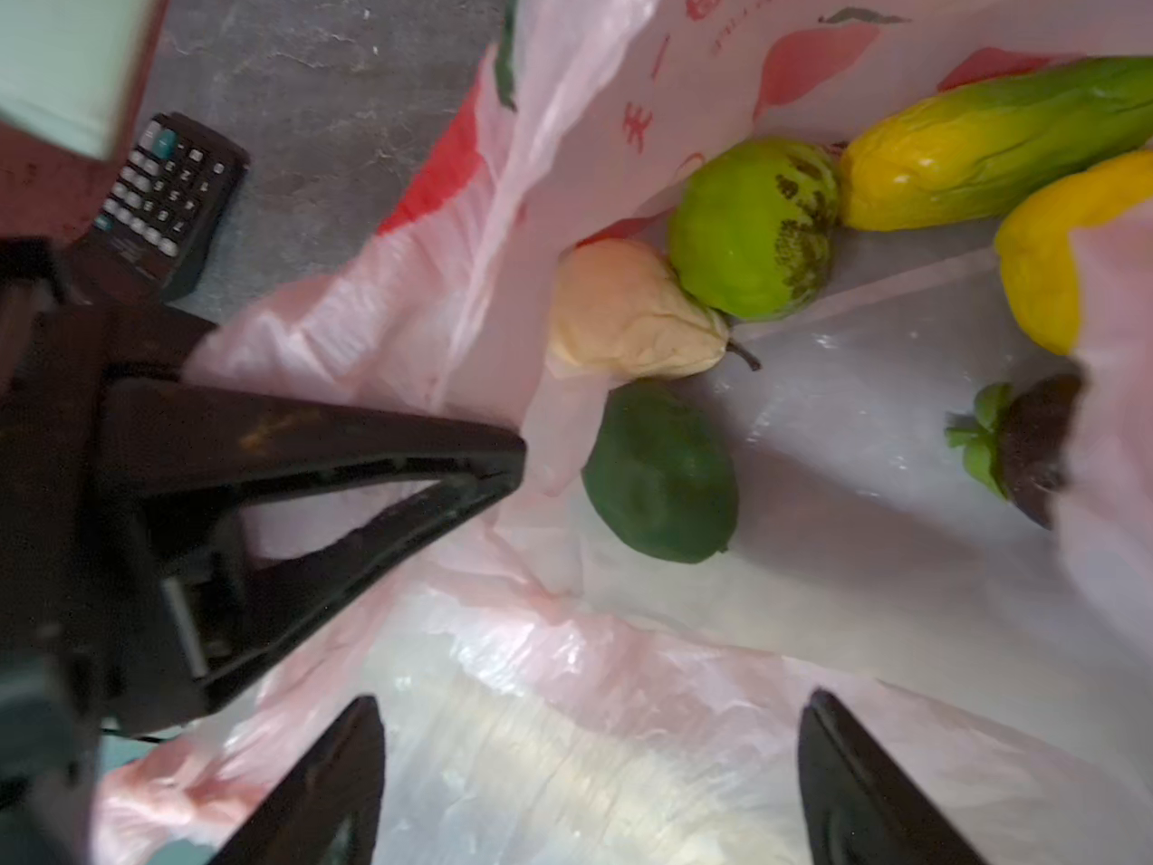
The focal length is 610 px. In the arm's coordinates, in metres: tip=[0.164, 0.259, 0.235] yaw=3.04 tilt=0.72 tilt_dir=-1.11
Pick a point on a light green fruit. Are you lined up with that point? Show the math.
Light green fruit: at (751, 227)
Where the gripper would land if lowered vertically: (772, 547)
Gap right in the picture ≈ 0.006 m (as if seen from straight overhead; perspective puts the point's pixel left of the landing spot)
Gap up in the picture ≈ 0.125 m
Picture right, in the arm's axes = (cos(yaw), sin(yaw)) = (cos(3.04), sin(3.04)) = (-0.995, 0.101)
Picture up, in the arm's axes = (-sin(yaw), cos(yaw)) = (-0.101, -0.995)
Move = gap right × picture right + gap up × picture up = 0.006 × (-0.995, 0.101) + 0.125 × (-0.101, -0.995) = (-0.019, -0.124) m
New position = tip + move = (0.164, 0.259) + (-0.019, -0.124) = (0.145, 0.135) m
Distance to move = √((-0.019)² + (-0.124)²) = 0.125 m
Lined up (within 0.02 m)? 0.125 ≥ 0.02, so no
